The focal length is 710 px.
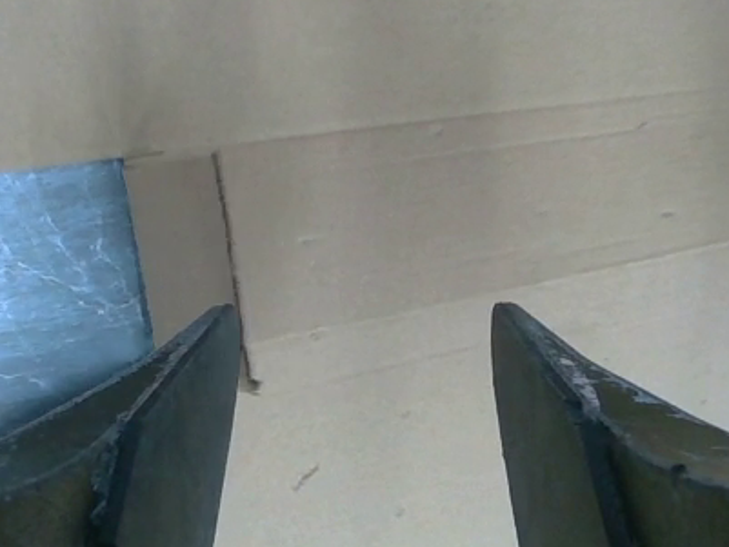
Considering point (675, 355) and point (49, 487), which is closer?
point (49, 487)

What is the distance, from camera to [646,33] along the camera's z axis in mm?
235

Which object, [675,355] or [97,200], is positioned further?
[675,355]

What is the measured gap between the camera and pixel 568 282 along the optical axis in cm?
25.1

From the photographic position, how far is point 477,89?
0.720 ft

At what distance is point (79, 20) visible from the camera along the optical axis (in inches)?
6.96

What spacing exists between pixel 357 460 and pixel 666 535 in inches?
7.30

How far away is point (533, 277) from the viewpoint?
9.67 inches

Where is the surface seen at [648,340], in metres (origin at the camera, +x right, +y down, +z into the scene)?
(0.108, 0.025, 0.272)

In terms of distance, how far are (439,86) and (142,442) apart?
15.7 centimetres

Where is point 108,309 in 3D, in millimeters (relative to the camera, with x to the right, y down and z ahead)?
(-72, 10, 201)

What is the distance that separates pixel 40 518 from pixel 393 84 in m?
0.171

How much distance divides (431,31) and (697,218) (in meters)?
0.129

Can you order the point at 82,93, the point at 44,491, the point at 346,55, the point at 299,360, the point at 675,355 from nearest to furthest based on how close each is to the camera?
the point at 44,491, the point at 82,93, the point at 346,55, the point at 299,360, the point at 675,355

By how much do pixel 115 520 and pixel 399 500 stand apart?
0.603ft

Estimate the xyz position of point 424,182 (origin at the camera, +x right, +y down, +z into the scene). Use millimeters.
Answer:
(19, -29, 222)

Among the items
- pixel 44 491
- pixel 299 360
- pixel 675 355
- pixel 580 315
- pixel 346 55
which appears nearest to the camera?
pixel 44 491

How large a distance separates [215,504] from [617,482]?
0.079 m

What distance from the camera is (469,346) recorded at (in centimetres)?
24.4

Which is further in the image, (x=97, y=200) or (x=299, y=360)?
(x=299, y=360)

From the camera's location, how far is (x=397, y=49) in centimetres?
20.7

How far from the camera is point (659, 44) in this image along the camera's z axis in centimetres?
23.8

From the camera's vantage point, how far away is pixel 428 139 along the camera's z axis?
218mm
